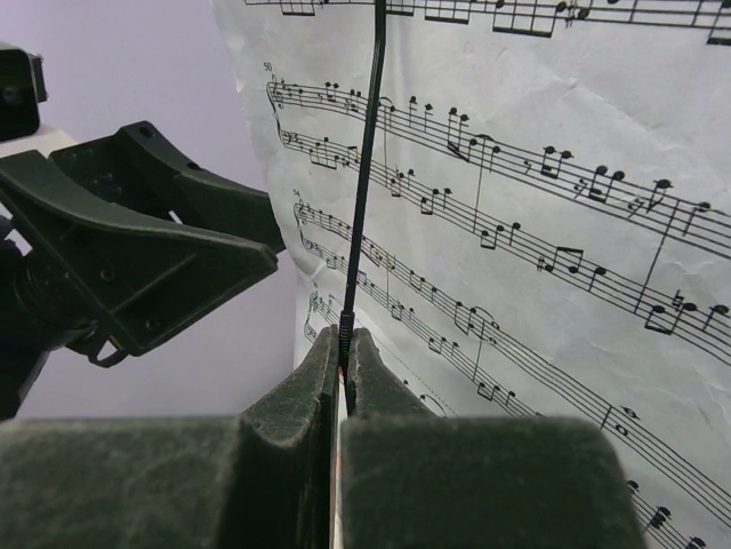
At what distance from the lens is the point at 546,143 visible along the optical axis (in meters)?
0.10

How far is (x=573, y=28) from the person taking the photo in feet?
0.28

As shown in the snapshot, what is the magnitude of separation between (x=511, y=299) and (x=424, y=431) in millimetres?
96

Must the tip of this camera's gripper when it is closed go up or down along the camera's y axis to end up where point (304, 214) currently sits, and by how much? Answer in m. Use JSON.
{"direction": "up", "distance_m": 0.048}

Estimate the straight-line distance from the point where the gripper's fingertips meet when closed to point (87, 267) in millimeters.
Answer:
130

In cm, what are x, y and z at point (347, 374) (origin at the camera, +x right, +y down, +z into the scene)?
(-0.5, 2.3, 10.5)

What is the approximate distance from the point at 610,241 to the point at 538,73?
0.127 ft

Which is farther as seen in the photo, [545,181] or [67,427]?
[545,181]

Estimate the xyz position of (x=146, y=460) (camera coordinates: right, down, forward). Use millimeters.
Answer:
(-16, 13, 32)

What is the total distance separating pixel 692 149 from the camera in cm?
7.9

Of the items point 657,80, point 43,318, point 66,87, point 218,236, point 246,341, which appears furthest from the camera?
point 246,341

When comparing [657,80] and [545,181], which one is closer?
[657,80]

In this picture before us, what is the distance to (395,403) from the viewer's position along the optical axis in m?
0.08

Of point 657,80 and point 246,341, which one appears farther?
point 246,341

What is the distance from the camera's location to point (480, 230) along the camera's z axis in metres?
0.12

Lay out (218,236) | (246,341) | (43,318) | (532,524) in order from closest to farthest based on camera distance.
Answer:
(532,524)
(218,236)
(43,318)
(246,341)

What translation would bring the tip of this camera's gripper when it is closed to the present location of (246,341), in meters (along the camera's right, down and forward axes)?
(-0.240, 0.108, 0.746)

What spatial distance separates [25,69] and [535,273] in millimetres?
253

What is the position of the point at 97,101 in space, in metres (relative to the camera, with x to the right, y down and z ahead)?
(-0.395, -0.256, 0.643)

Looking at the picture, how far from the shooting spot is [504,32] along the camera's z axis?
0.313ft

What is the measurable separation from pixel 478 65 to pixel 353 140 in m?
0.07

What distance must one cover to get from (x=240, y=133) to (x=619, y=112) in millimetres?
780

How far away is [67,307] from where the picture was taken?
0.772ft

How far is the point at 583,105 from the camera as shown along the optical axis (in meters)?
0.09

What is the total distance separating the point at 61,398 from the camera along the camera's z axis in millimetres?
723

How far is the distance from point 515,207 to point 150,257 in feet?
0.52

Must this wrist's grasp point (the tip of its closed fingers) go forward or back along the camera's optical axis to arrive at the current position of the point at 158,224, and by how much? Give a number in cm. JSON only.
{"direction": "forward", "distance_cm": 4.2}
